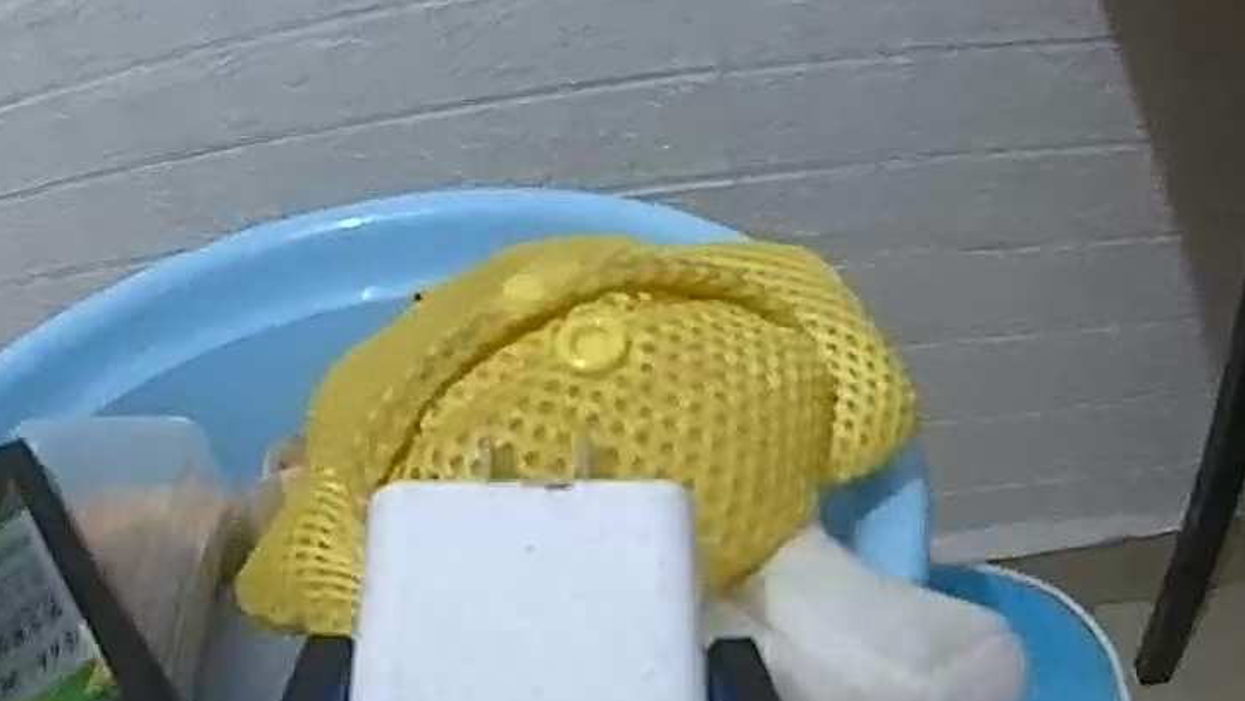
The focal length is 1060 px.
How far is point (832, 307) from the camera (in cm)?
17.3
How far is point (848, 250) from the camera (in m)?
0.712
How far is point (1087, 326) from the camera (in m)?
0.721
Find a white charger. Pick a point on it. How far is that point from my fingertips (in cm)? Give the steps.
Where the fingertips would meet: pixel (542, 676), depth ≈ 12.9 cm
White charger: pixel (529, 691), depth ≈ 10.7 cm
Ahead = object depth - fingertip depth = 10.7 - 12.9 = -2.2 cm
Right of the fingertips ≈ -0.2 cm
Down from the fingertips ≈ -0.5 cm
Straight-line distance = sqrt(ahead^2 + right^2 + down^2) = sqrt((-2.2)^2 + (-0.2)^2 + (-0.5)^2) = 2.3 cm
